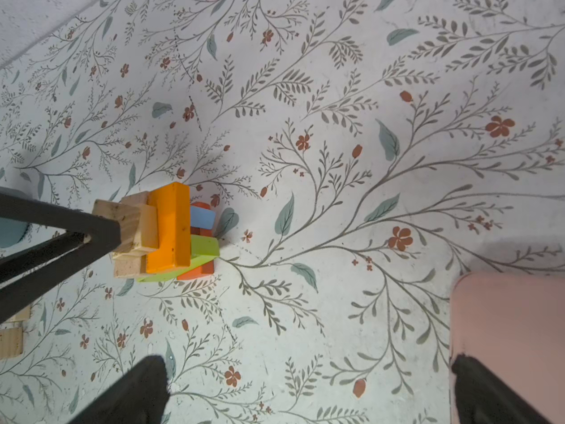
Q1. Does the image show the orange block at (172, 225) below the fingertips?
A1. no

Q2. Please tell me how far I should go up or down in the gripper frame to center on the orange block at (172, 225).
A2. down by 0.020 m

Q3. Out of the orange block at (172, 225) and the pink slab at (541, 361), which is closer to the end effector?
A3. the pink slab

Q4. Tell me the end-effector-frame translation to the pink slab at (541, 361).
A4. right by 0.105 m, then down by 0.033 m, then forward by 0.029 m

